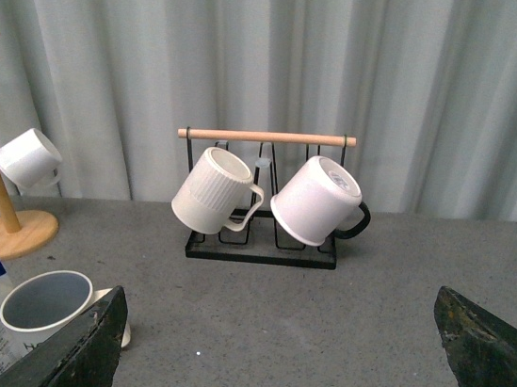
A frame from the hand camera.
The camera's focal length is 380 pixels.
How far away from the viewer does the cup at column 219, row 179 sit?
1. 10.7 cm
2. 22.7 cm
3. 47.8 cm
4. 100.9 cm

3

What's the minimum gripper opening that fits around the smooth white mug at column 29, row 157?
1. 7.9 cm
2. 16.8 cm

1

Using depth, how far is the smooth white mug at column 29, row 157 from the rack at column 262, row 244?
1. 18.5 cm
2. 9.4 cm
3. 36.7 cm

3

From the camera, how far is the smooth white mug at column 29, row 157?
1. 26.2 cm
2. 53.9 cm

2

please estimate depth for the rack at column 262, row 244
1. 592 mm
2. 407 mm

1

